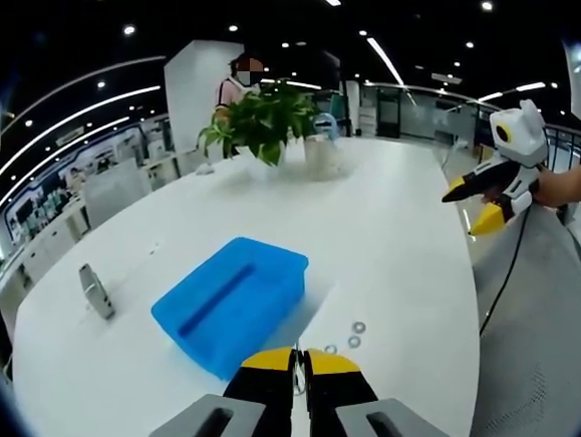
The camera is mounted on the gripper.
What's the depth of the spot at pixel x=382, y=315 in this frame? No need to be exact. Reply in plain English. The spot at pixel x=382, y=315 is at a depth of 0.22 m.
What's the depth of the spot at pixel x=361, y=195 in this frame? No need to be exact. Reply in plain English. The spot at pixel x=361, y=195 is at a depth of 0.53 m.
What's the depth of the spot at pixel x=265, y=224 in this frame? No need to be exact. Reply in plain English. The spot at pixel x=265, y=224 is at a depth of 0.44 m.
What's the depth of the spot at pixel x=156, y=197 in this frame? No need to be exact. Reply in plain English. The spot at pixel x=156, y=197 is at a depth of 0.77 m.
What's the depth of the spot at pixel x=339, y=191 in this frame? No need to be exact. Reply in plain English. The spot at pixel x=339, y=191 is at a depth of 0.56 m.
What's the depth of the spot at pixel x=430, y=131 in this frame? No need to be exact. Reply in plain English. The spot at pixel x=430, y=131 is at a depth of 4.54 m.
